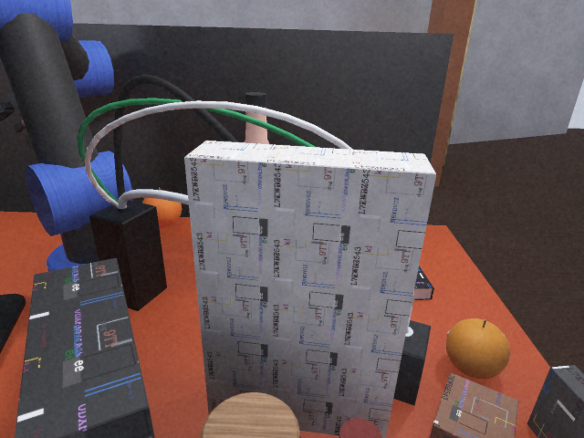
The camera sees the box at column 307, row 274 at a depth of 33.7 cm.
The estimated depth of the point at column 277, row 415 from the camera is 29.1 cm.
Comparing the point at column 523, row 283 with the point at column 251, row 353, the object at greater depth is the point at column 523, row 283.
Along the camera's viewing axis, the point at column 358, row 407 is 39.5 cm out.
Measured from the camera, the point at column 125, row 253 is 54.6 cm away.
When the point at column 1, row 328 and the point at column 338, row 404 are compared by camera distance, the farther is the point at column 1, row 328.
